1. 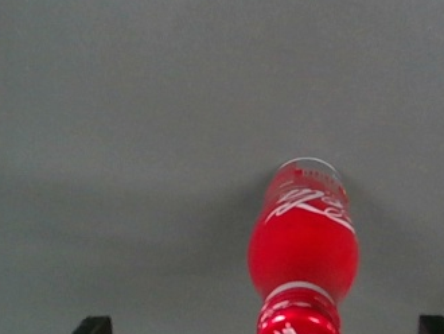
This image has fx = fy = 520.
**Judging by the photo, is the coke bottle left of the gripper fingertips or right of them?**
Right.

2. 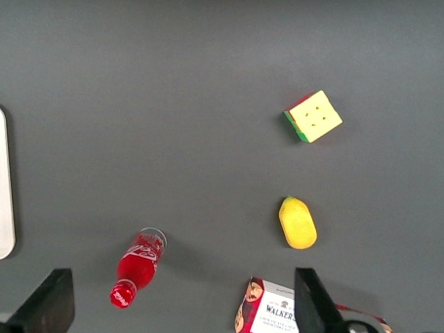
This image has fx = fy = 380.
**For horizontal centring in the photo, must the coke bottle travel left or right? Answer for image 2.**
Right.

